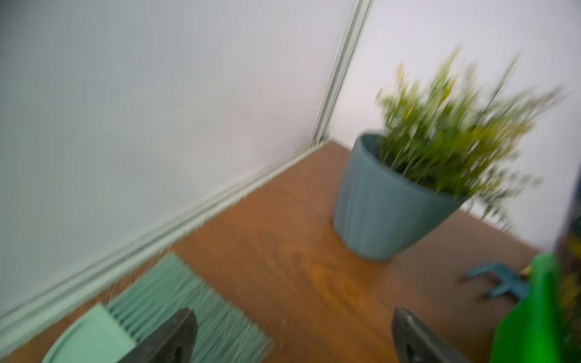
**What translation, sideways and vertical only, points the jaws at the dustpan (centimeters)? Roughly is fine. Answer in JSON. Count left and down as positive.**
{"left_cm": 14, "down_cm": 6}

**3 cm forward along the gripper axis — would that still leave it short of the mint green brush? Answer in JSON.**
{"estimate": true}

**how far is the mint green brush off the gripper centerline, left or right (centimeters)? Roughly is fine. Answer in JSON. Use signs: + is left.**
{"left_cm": 9}

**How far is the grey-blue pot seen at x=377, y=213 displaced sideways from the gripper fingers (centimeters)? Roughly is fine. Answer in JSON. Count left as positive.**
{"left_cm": -10}

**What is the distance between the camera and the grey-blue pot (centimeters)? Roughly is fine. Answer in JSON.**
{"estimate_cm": 22}

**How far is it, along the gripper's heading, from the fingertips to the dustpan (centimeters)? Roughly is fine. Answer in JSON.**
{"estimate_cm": 2}

